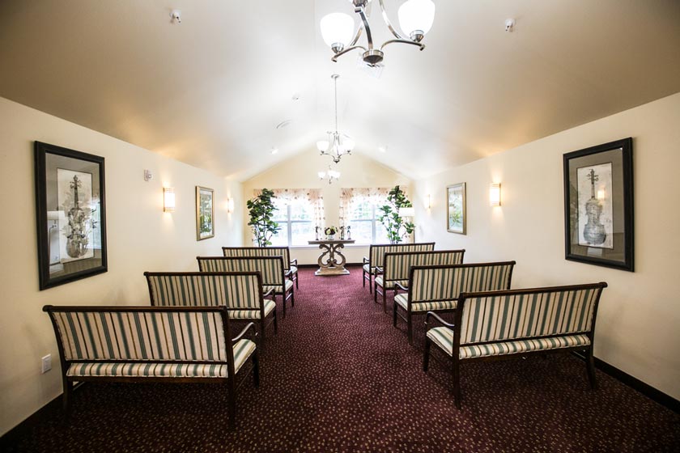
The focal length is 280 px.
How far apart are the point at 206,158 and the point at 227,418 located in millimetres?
3821

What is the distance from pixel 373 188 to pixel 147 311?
6.32 meters

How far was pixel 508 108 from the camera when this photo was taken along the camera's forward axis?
9.29 ft

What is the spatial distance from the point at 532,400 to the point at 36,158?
158 inches

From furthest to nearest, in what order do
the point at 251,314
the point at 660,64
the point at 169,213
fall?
the point at 169,213
the point at 251,314
the point at 660,64

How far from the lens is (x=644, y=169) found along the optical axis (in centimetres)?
209

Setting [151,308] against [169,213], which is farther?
[169,213]

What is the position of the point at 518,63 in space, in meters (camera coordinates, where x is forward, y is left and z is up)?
(2.23, -1.42, 1.30)

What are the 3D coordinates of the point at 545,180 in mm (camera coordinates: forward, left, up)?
(3068, -2249, 501)

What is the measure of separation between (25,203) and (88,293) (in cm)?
90

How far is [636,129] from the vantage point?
2.14m

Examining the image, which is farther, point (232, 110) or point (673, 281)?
point (232, 110)

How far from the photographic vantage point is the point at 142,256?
3.19 metres

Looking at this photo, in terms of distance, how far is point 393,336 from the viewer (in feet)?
10.7

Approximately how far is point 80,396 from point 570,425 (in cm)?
361

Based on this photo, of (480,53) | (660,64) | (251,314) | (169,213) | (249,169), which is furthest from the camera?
(249,169)

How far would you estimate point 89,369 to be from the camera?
1902 mm

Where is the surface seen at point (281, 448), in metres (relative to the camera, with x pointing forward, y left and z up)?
(1.73, 0.36, -1.38)

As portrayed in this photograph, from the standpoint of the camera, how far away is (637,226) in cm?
214

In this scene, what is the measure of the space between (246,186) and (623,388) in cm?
741

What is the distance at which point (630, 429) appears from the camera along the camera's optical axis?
1.81m

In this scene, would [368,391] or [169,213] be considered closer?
[368,391]

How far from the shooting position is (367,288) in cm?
534
